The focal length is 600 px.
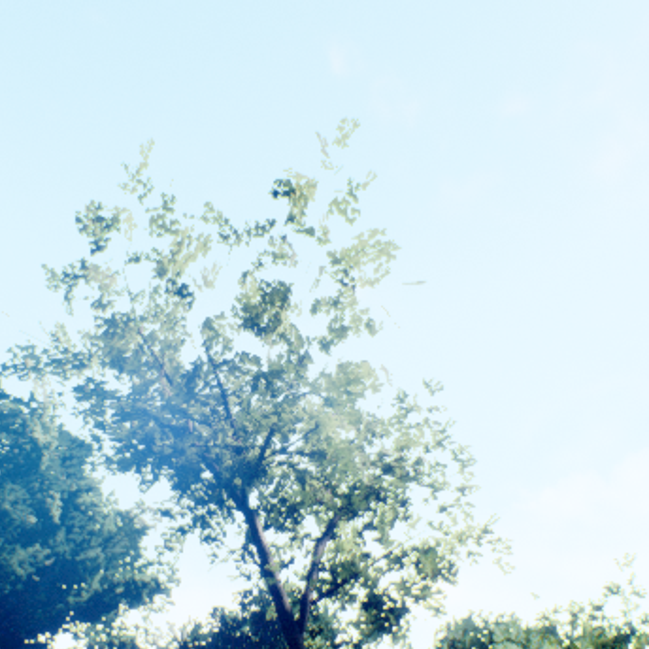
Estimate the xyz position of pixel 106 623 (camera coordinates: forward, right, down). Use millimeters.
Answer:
(52947, -21237, 29265)

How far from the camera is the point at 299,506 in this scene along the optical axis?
2640 cm

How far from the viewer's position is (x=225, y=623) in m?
65.7

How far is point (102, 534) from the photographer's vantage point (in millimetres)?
50791

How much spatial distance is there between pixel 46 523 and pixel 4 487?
22.5ft

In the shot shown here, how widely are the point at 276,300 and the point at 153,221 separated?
5823 millimetres

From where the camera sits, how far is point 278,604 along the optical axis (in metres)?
18.0

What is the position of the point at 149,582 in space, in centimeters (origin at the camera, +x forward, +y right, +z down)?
(5050, -1594, 2364)

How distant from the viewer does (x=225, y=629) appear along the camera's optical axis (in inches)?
2576

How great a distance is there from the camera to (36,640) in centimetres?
5211

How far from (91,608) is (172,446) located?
38462 mm

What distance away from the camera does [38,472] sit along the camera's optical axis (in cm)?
4647

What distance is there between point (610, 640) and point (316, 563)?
133ft

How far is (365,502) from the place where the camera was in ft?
66.1

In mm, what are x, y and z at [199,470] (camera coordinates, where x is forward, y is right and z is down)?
(22079, -4868, 5734)

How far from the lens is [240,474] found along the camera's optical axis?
17847mm
